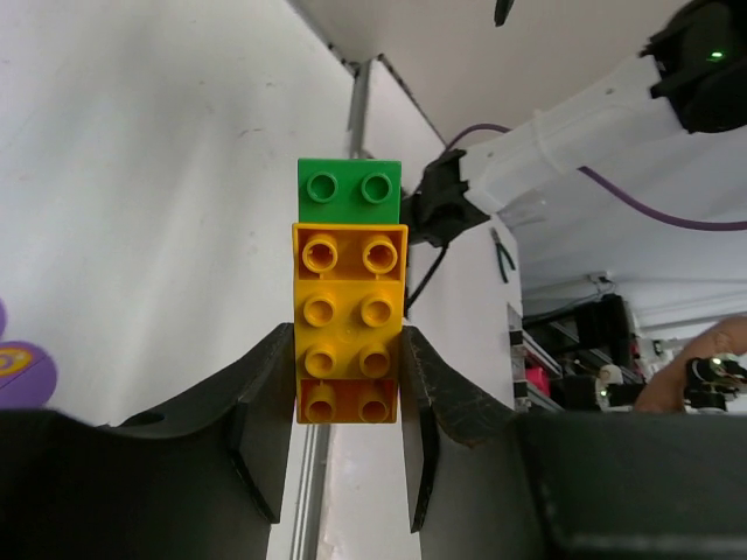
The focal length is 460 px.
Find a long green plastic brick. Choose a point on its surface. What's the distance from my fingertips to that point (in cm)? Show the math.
Where the fingertips would meet: at (348, 336), depth ≈ 14.9 cm
Long green plastic brick: at (341, 191), depth ≈ 14.0 cm
Ahead = object depth - fingertip depth = 14.0 - 14.9 = -0.9 cm
Right of the fingertips ≈ -0.2 cm
Down from the fingertips ≈ -4.5 cm
Total distance = √(ahead² + right² + down²) = √((-0.9)² + (-0.2)² + (-4.5)²) = 4.6 cm
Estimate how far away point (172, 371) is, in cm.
33.1
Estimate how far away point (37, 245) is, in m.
0.279
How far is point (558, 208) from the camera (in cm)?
105.8
